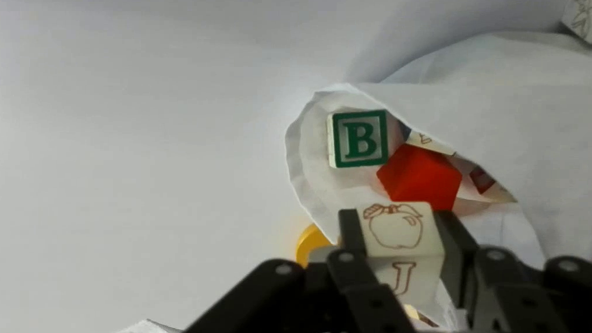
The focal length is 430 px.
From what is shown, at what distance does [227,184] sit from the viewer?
0.285 m

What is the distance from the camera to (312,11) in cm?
21.4

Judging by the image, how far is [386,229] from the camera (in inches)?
6.10

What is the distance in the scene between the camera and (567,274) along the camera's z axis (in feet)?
0.362

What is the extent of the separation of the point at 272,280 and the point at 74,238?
0.809 ft

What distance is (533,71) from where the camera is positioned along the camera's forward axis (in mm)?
192

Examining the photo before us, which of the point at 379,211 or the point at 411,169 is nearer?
the point at 379,211

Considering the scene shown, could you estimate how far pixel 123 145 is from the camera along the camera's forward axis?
259 mm

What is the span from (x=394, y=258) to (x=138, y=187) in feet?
0.631

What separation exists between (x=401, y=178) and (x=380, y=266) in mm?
98

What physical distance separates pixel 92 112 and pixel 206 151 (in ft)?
0.212

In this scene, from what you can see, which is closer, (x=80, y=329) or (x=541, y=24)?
(x=541, y=24)

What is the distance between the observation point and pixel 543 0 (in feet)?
0.716

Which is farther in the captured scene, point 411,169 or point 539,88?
point 411,169

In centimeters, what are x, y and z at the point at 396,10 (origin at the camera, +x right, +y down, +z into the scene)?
(5.1, -7.9, 21.7)

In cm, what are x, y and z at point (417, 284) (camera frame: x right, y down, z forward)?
(4.5, 4.4, 15.4)

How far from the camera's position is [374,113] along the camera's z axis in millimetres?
223

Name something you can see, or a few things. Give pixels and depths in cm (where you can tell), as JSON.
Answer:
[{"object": "green-B block", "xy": [359, 138], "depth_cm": 22.7}, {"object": "white bag", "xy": [580, 148]}, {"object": "white square block", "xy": [395, 230], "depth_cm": 15.4}]
